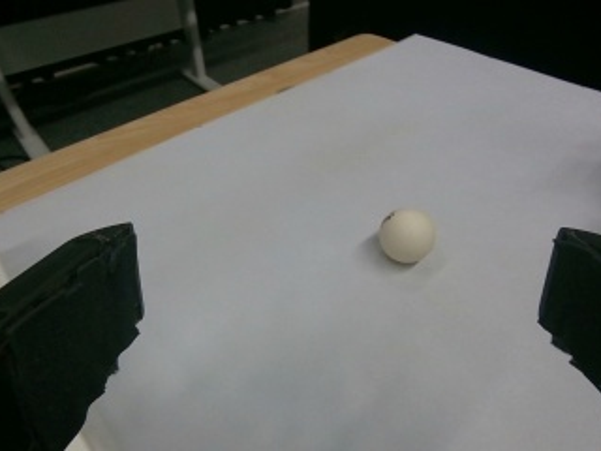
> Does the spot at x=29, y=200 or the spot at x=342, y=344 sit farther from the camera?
the spot at x=29, y=200
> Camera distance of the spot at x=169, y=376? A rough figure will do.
24cm
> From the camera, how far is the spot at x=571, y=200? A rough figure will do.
35cm
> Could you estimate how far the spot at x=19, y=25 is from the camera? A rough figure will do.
137cm
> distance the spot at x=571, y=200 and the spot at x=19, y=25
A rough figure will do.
170cm
